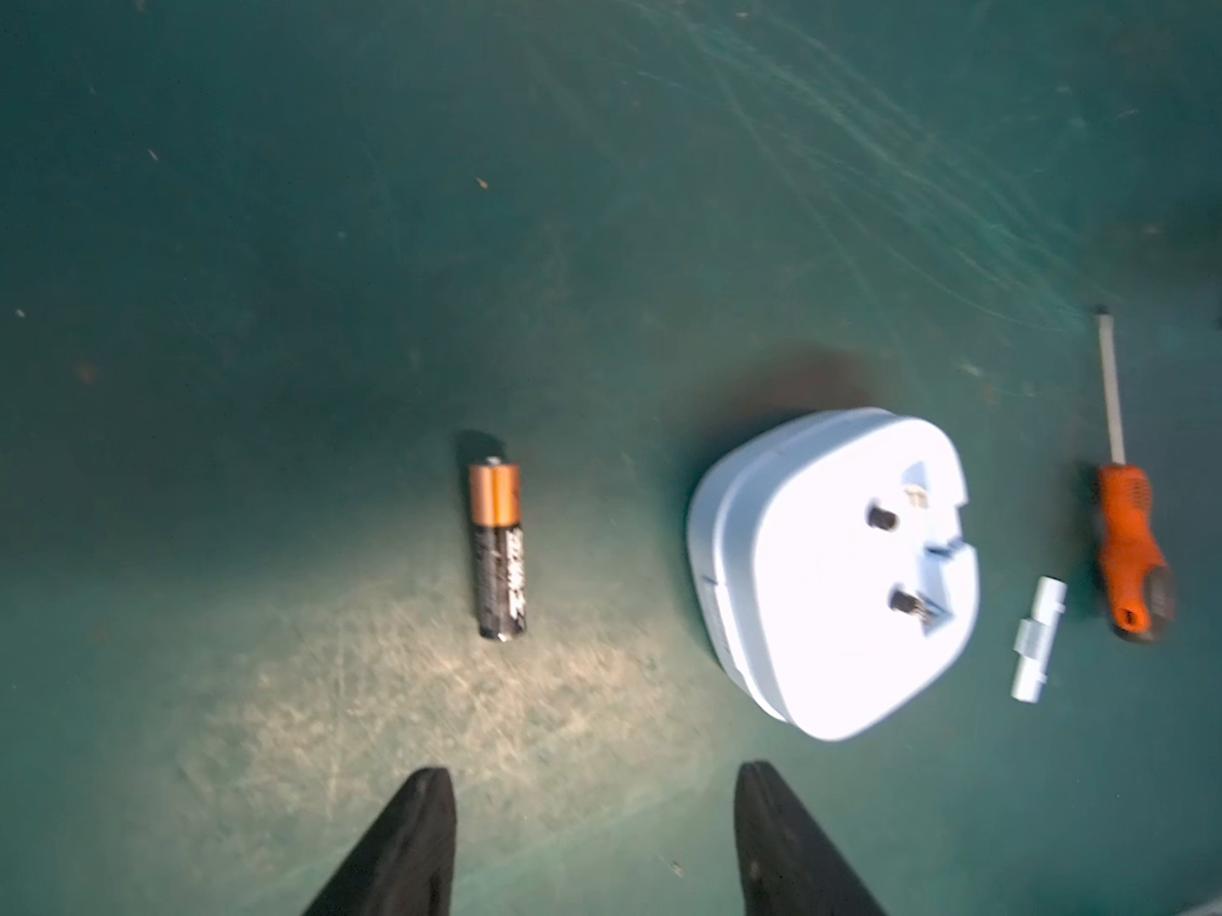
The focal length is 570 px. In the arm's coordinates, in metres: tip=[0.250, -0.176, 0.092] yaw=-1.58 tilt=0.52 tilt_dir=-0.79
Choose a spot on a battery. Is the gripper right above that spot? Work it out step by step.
Battery: at (497, 550)
Where the gripper would land: (504, 605)
Error right in the picture ~ -0.001 m
Error up in the picture ~ 0.015 m
Picture right, in the arm's axes = (cos(yaw), sin(yaw)) = (cos(-1.58), sin(-1.58)) = (-0.009, -1.000)
Picture up, in the arm's axes = (-sin(yaw), cos(yaw)) = (1.000, -0.009)
Move = error right * picture right + error up * picture up = -0.001 * (-0.009, -1.000) + 0.015 * (1.000, -0.009) = (0.015, 0.001) m
New position = tip + move = (0.250, -0.176) + (0.015, 0.001) = (0.265, -0.175) m
Length of the move = sqrt(0.015**2 + 0.001**2) = 0.015 m
Lined up (within 0.02 m)? 0.015 < 0.02, so yes
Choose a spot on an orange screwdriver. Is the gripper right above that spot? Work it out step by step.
Orange screwdriver: at (1133, 547)
Where the gripper would land: (504, 605)
Error right in the picture ~ 0.294 m
Error up in the picture ~ -0.012 m (as if seen from straight overhead; perspective puts the point's pixel above the landing spot)
Picture right, in the arm's axes = (cos(yaw), sin(yaw)) = (cos(-1.58), sin(-1.58)) = (-0.009, -1.000)
Picture up, in the arm's axes = (-sin(yaw), cos(yaw)) = (1.000, -0.009)
Move = error right * picture right + error up * picture up = 0.294 * (-0.009, -1.000) + (-0.012) * (1.000, -0.009) = (-0.015, -0.294) m
New position = tip + move = (0.250, -0.176) + (-0.015, -0.294) = (0.235, -0.470) m
Length of the move = sqrt((-0.015)**2 + (-0.294)**2) = 0.294 m
Lined up (within 0.02 m)? 0.294 >= 0.02, so no
